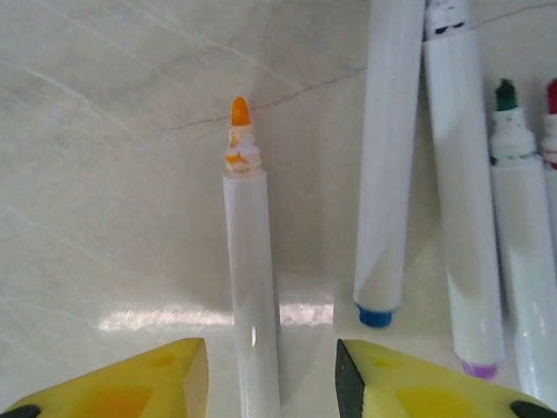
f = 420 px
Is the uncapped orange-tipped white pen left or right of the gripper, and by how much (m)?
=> 0.005 meters to the left
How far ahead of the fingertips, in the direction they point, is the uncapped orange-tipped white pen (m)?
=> 0.012 meters
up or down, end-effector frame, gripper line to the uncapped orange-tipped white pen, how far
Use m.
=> 0.004 meters up
